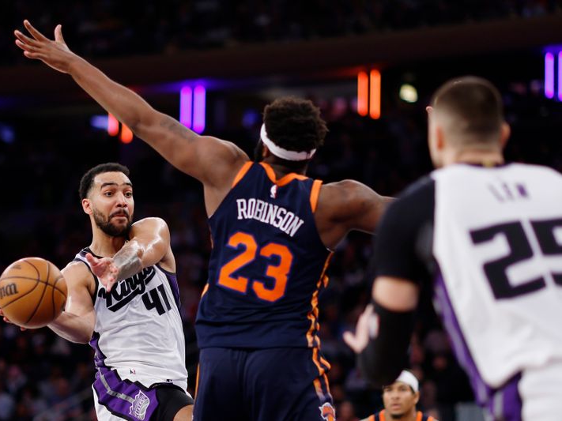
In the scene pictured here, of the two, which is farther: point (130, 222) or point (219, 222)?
point (130, 222)

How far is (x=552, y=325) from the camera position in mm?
2906

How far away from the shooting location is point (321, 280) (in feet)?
15.5

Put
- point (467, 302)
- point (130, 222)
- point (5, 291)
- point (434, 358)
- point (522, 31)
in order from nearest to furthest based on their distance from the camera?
point (467, 302) < point (5, 291) < point (130, 222) < point (434, 358) < point (522, 31)

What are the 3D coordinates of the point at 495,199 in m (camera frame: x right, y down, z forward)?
(0.73, -0.04, 3.06)

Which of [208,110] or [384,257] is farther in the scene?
[208,110]

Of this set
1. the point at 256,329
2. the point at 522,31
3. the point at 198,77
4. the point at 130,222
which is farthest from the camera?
the point at 198,77

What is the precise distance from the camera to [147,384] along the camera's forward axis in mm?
6174

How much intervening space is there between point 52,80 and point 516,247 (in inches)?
875

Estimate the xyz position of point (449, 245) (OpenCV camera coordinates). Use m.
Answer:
(0.56, 0.12, 3.01)

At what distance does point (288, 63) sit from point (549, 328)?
18.9m

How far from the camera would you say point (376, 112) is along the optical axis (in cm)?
2281

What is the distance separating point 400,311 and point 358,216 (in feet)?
5.12

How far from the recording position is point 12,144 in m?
25.9

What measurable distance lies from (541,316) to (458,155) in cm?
66

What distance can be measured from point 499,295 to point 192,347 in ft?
41.2

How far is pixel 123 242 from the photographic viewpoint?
22.1ft

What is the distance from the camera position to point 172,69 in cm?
2250

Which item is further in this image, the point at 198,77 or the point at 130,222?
the point at 198,77

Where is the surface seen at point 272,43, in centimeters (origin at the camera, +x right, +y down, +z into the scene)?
(-21, -397, 2139)

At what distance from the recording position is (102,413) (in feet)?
20.7

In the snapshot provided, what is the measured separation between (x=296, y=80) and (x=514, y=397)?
793 inches

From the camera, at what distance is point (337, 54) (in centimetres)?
2091
